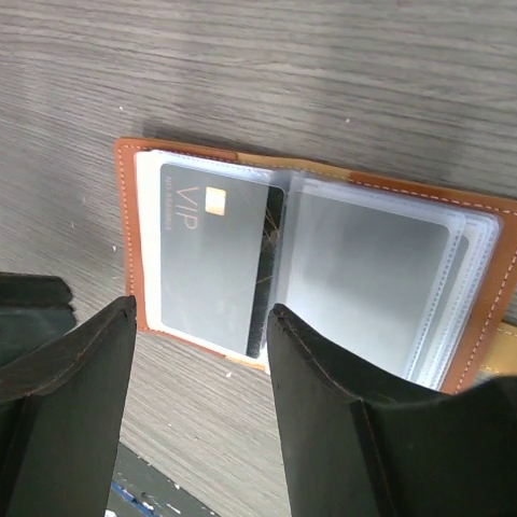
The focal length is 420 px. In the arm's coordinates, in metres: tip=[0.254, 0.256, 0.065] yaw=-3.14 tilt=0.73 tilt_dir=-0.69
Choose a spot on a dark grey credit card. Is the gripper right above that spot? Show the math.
Dark grey credit card: pixel (219, 220)
Spot straight below the gripper: (247, 273)
Offset right in the image ≈ -0.013 m
Offset up in the image ≈ 0.021 m
Image right, in the arm's axes = (cos(yaw), sin(yaw)) = (cos(-3.14), sin(-3.14)) = (-1.000, -0.002)
Image up, in the arm's axes = (-sin(yaw), cos(yaw)) = (0.002, -1.000)
Move = offset right · image right + offset up · image up = -0.013 · (-1.000, -0.002) + 0.021 · (0.002, -1.000) = (0.013, -0.021) m
Goal = tip + move = (0.254, 0.256) + (0.013, -0.021) = (0.267, 0.235) m
Length of the move = √(0.013² + (-0.021)²) = 0.025 m
Lined up (within 0.02 m)? 0.025 ≥ 0.02, so no
